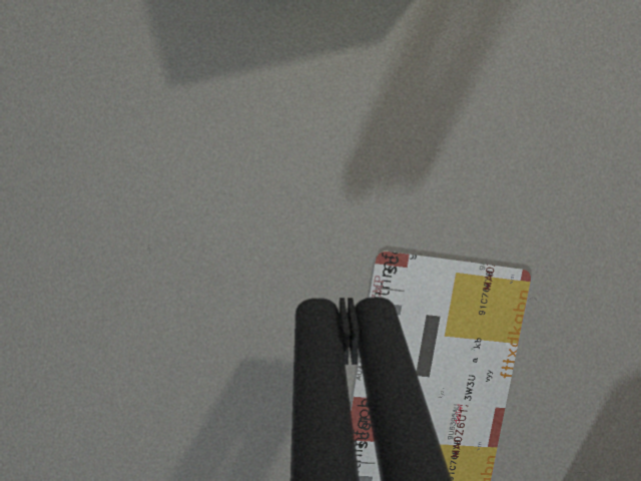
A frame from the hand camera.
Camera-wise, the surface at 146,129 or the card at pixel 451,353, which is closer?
The surface at 146,129, I think.
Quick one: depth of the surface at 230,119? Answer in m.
Somewhere near 0.119 meters.
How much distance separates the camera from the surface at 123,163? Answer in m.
Roughly 0.117 meters.
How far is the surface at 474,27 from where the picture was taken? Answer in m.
Maybe 0.126 meters.
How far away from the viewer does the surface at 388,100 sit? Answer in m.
I'd say 0.125 meters.
